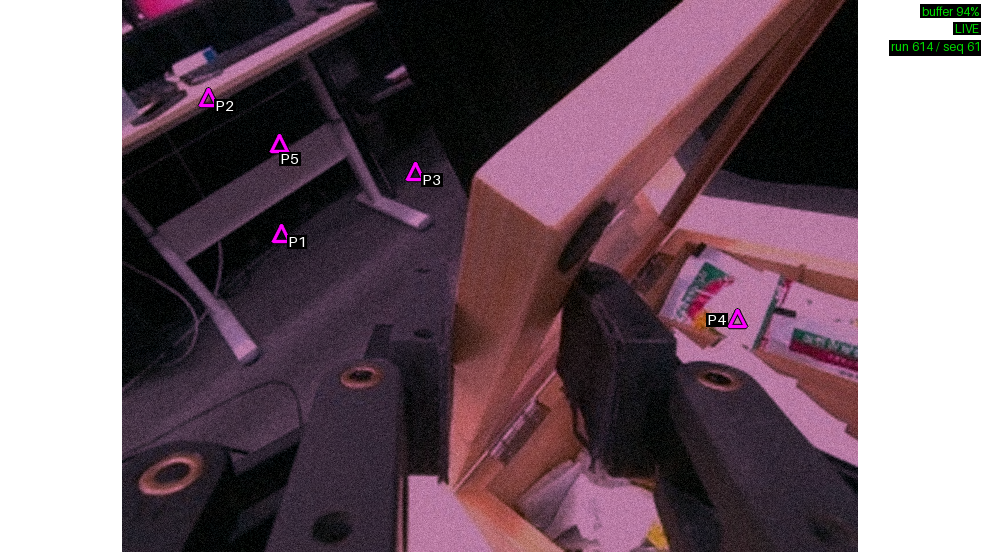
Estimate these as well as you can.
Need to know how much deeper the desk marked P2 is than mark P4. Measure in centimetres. 89 cm
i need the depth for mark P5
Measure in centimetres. 174 cm
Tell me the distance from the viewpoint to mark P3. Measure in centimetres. 217 cm
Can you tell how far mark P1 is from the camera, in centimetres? 207 cm
